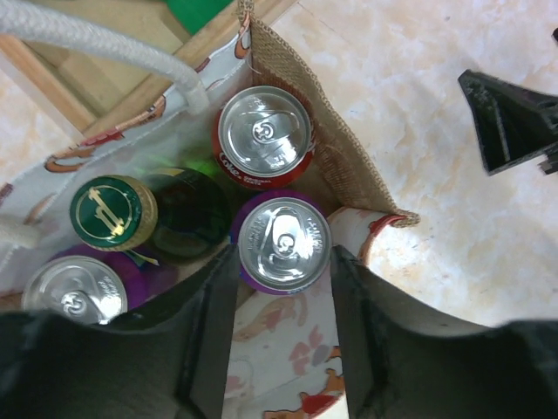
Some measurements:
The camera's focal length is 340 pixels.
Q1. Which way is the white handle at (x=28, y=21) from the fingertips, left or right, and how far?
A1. 6.7cm left

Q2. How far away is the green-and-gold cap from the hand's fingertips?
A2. roughly 7.0cm

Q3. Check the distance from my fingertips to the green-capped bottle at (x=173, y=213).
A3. roughly 6.7cm

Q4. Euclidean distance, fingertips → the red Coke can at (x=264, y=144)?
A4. roughly 7.5cm

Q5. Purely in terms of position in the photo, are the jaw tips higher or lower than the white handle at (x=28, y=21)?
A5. lower

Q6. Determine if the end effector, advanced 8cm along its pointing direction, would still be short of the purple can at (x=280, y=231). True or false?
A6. false

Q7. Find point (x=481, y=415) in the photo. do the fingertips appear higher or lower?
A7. higher

